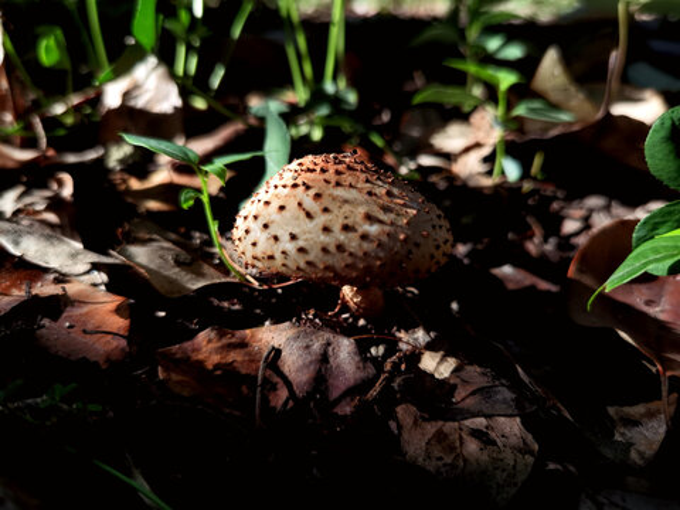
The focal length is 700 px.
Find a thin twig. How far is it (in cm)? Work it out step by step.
Location: (261, 381)
Opposite edges: (255, 425), (269, 346)
Size in pixels = sqrt((269 - 255)^2 + (425 - 346)^2) = 80 px
Real size: about 2.3 cm
Depth = focal length * real size / size in pixels = 700 * 2.3 / 80 = 20.1 cm
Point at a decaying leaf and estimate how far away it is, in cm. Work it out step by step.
Location: (244, 357)
Opposite edges: (162, 366), (374, 371)
Size in pixels = sqrt((374 - 162)^2 + (371 - 366)^2) = 212 px
Real size: about 6.1 cm
Depth = focal length * real size / size in pixels = 700 * 6.1 / 212 = 20.1 cm
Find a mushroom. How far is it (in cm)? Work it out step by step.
Location: (343, 228)
Opposite edges: (238, 214), (451, 242)
Size in pixels = sqrt((451 - 238)^2 + (242 - 214)^2) = 215 px
Real size: about 6.6 cm
Depth = focal length * real size / size in pixels = 700 * 6.6 / 215 = 21.5 cm
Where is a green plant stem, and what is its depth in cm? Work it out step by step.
Location: (214, 224)
Opposite edges: (194, 166), (240, 281)
Size in pixels = sqrt((240 - 194)^2 + (281 - 166)^2) = 124 px
Real size: about 4.1 cm
Depth = focal length * real size / size in pixels = 700 * 4.1 / 124 = 23.1 cm
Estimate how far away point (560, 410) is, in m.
0.207
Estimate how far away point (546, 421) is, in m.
0.203
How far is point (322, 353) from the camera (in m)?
0.204
